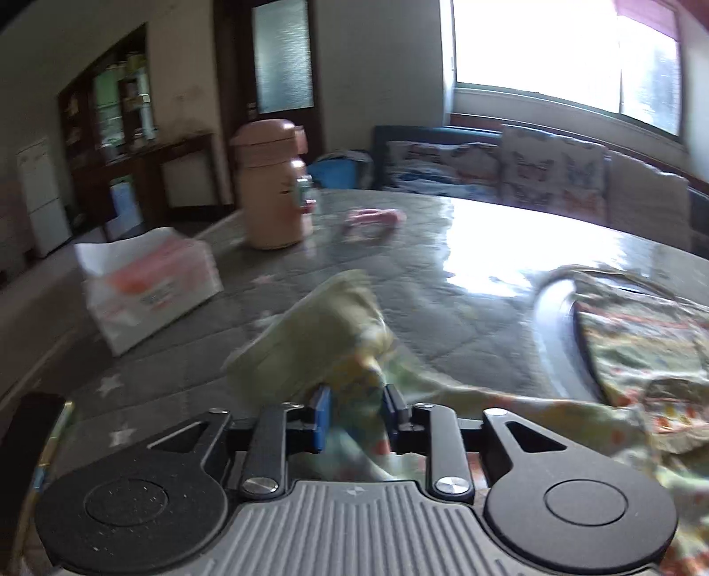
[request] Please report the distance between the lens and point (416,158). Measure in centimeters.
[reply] 161.6
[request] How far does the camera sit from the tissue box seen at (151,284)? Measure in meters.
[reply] 0.245
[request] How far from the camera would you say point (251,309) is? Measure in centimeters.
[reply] 28.5
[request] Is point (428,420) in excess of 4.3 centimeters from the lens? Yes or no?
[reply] Yes.
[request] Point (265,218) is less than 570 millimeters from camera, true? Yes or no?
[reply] Yes.
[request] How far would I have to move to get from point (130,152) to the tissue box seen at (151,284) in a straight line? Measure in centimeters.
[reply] 293.7
